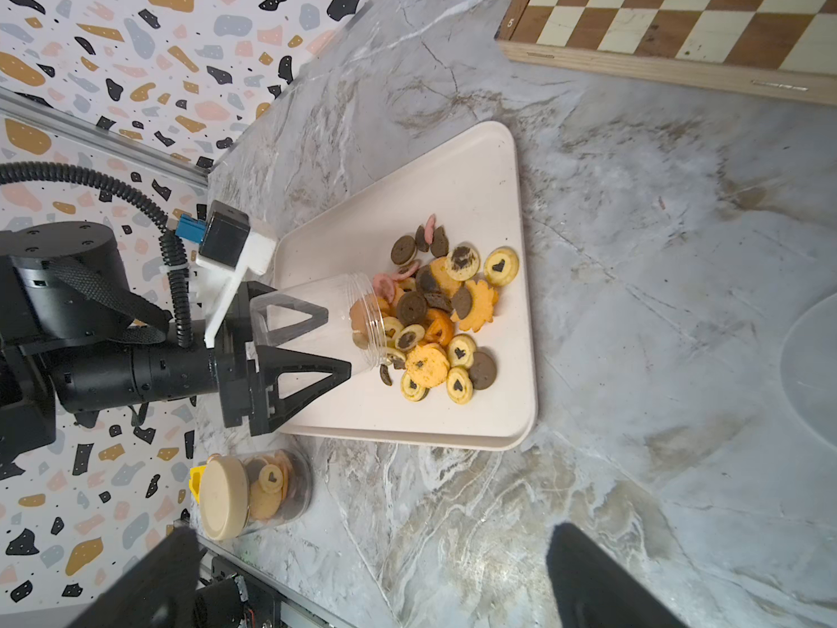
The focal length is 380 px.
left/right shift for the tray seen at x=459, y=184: right: 78mm
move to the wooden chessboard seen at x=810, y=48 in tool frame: right: 215mm, then up: 121mm, then forward: 165mm
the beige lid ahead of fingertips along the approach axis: 234mm
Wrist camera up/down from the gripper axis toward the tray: up
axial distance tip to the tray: 320mm
